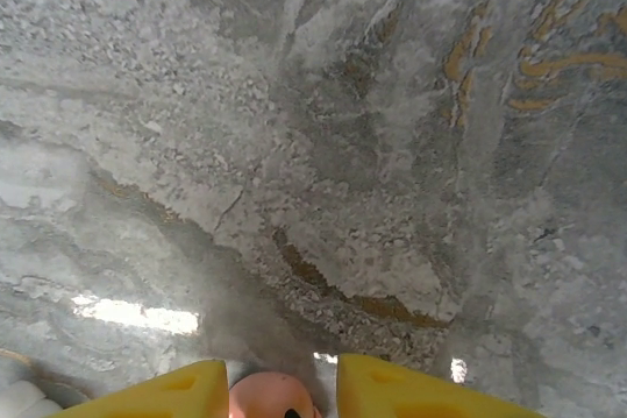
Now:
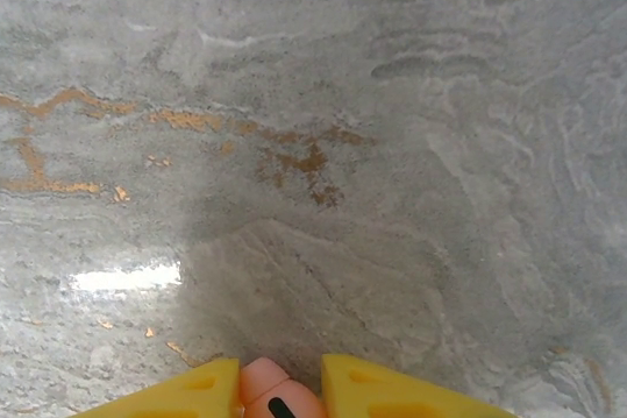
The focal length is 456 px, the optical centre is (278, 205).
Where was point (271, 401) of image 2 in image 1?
moved
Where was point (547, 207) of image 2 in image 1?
out of view
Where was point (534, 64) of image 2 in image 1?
out of view
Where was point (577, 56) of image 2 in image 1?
out of view
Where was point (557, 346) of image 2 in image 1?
out of view
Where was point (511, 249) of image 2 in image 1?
out of view
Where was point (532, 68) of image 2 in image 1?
out of view
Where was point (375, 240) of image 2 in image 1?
out of view
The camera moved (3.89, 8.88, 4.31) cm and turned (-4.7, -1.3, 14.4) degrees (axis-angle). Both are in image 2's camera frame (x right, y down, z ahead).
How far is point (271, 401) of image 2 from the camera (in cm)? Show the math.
Match in image 1: it moved, so can't triangulate
Estimated depth: about 8.5 cm
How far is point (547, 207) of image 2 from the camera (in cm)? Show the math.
Match in image 1: out of view, so can't triangulate
Estimated depth: about 7.7 cm
